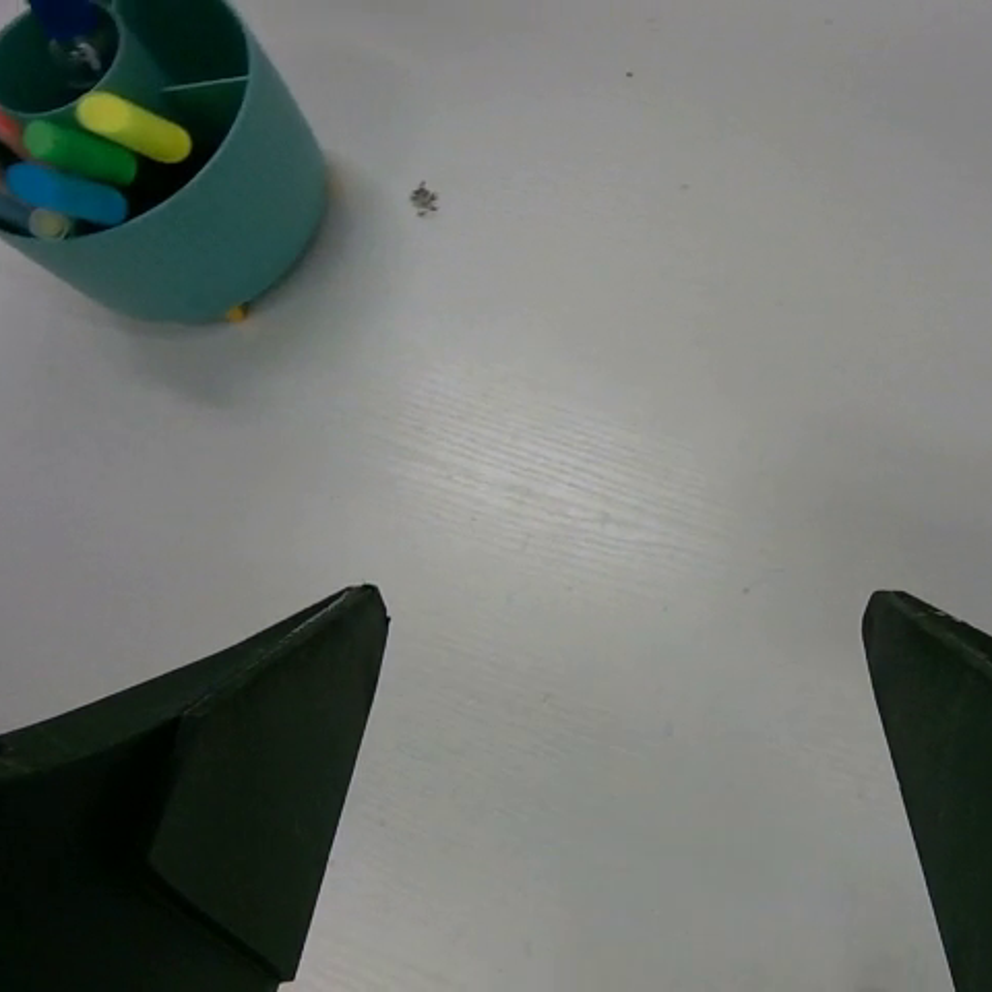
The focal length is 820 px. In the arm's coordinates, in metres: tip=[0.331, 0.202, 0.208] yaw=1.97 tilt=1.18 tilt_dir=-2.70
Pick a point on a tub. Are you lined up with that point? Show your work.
Tub: at (213, 228)
Spot straight below the gripper: (679, 698)
Offset right in the image ≈ -0.199 m
Offset up in the image ≈ 0.198 m
Image right, in the arm's axes = (cos(yaw), sin(yaw)) = (cos(1.97), sin(1.97)) = (-0.389, 0.921)
Image up, in the arm's axes = (-sin(yaw), cos(yaw)) = (-0.921, -0.389)
Move = offset right × image right + offset up × image up = -0.199 × (-0.389, 0.921) + 0.198 × (-0.921, -0.389) = (-0.105, -0.260) m
Goal = tip + move = (0.331, 0.202) + (-0.105, -0.260) = (0.226, -0.058) m
Length of the move = √((-0.105)² + (-0.260)²) = 0.280 m
Lined up (within 0.02 m)? 0.280 ≥ 0.02, so no
